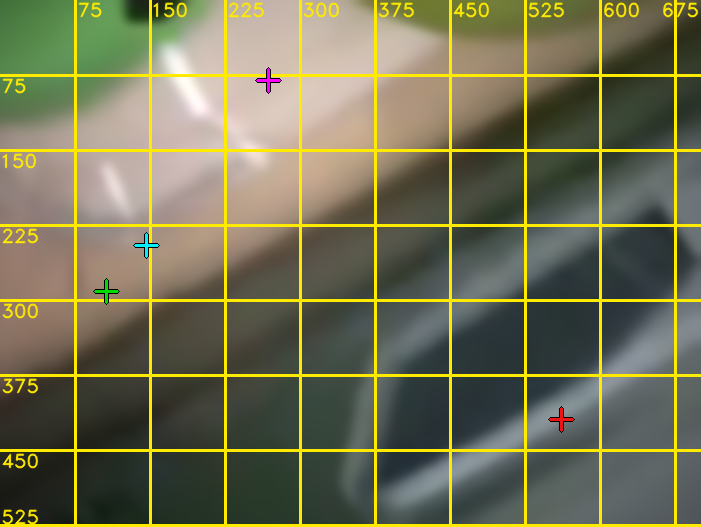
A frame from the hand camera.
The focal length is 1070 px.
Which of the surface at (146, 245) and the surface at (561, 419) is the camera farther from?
The surface at (561, 419).
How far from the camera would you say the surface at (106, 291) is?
20.2 cm.
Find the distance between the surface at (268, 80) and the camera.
19.7 cm.
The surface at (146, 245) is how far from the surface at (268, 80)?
3.9 cm.
